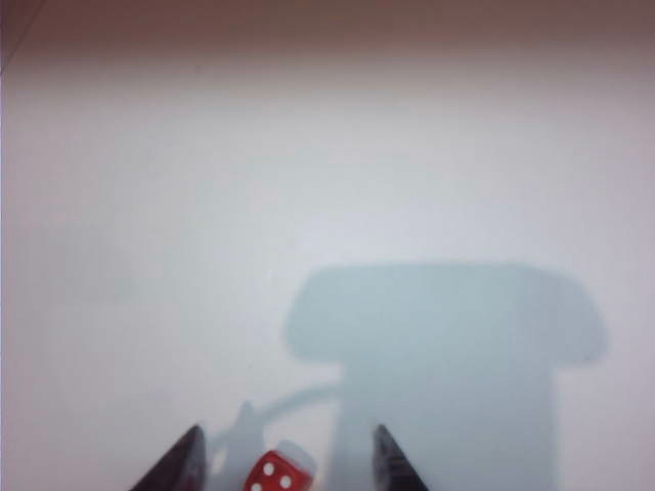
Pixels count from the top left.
1. Is the separation between the red die at column 277, row 474 and the camera under 200mm? (yes/no)
Yes.
2. the depth at the spot at column 364, row 244? In mm, please.
146mm.
3. What's the camera's distance to the spot at column 431, row 443? In mm, please.
119mm.
4. Depth to the spot at column 607, row 443, please. In mm, please.
112mm.
5. What's the 3D distance the red die at column 277, row 474 to the spot at column 454, row 365? In mm, please.
53mm.
6. How far is the spot at column 607, row 443 located from the spot at column 133, row 224? In mm, please.
157mm.
7. Give an estimate of the distance between the spot at column 431, row 443 and the spot at column 364, row 244. In mm, please.
59mm.
8. Range to the spot at column 156, row 26? In mm, please.
213mm.
